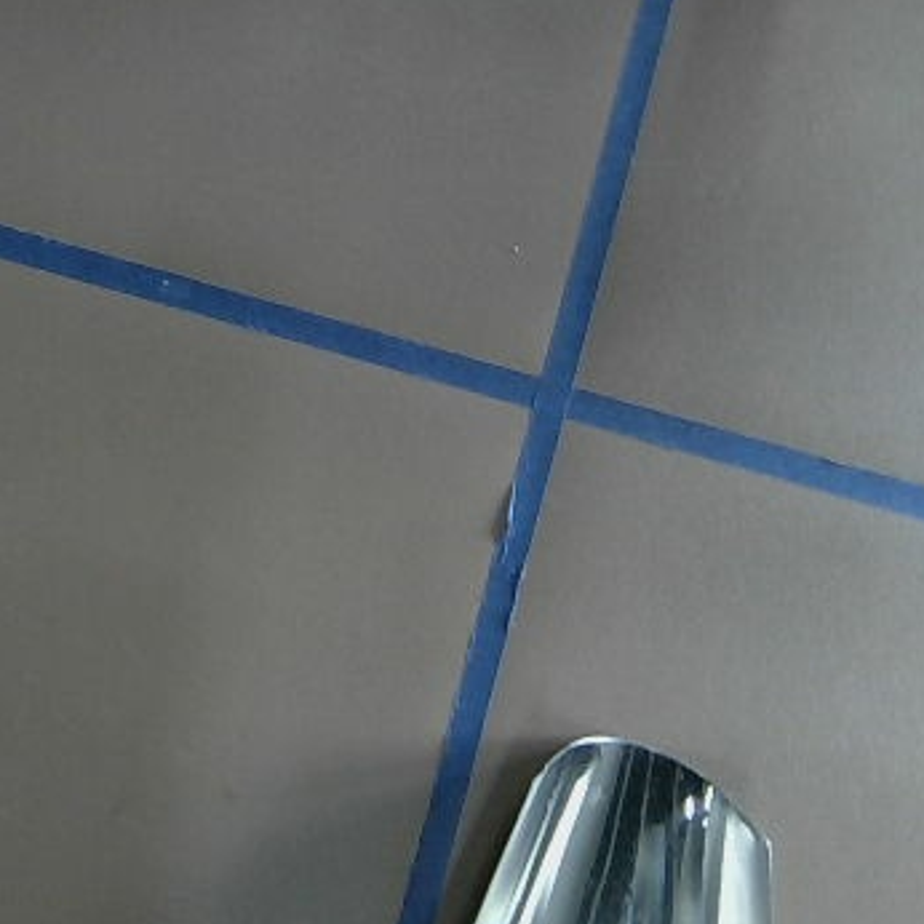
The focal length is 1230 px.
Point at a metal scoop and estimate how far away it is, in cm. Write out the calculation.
Location: (634, 882)
Edges: (500, 863), (767, 863)
Size in the image = 767 - 500 = 267 px
Real size ≈ 8.1 cm
Depth = focal length · real size / size in the image = 1230 · 8.1 / 267 = 37.3 cm
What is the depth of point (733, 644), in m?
0.376
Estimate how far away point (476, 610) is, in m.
0.373
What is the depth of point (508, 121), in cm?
39.0
